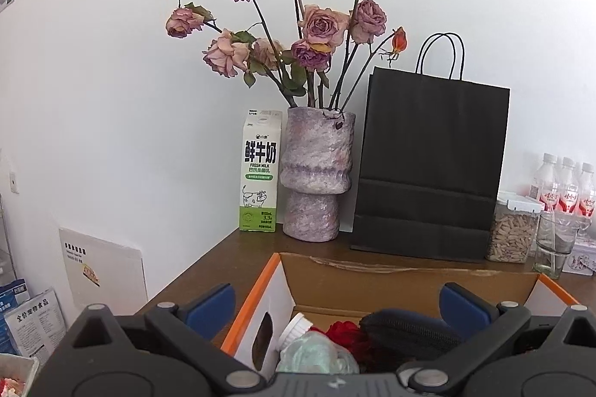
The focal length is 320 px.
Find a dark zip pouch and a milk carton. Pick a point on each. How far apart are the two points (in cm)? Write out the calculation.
Dark zip pouch: pixel (410, 327), depth ≈ 19.3 cm
Milk carton: pixel (260, 172), depth ≈ 58.9 cm
Gap across the image ≈ 23.7 cm
Depth gap = 58.9 - 19.3 = 39.6 cm
Straight-line distance = sqrt(gap across the image^2 + depth gap^2) = sqrt(23.7^2 + 39.6^2) = 46.2 cm
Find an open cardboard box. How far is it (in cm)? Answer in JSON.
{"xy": [383, 284], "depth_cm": 35.1}
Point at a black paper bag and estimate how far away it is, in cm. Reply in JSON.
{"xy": [430, 172], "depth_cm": 54.3}
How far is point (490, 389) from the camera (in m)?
0.052
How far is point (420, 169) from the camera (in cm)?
54.5
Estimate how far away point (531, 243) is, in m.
0.552
